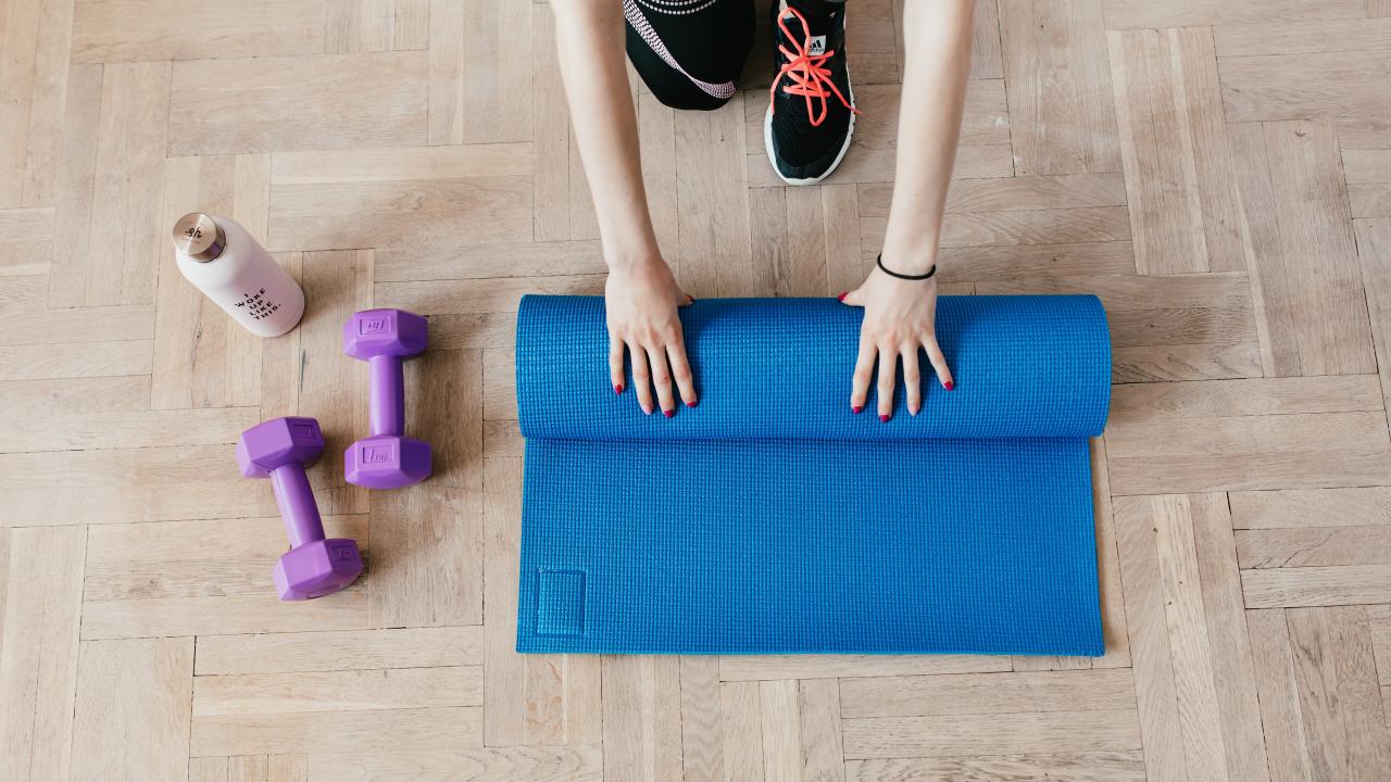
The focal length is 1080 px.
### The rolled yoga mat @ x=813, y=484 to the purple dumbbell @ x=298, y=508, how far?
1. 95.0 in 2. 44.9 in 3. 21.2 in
3.

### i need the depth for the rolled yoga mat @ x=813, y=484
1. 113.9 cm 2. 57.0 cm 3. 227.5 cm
1.

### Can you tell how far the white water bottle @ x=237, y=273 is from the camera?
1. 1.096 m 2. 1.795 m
1.

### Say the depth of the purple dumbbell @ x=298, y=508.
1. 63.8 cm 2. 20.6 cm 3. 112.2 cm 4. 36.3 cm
3.

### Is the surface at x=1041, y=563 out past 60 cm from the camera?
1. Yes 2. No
1.

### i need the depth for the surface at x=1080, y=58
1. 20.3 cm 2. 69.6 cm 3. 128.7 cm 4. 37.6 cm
3.

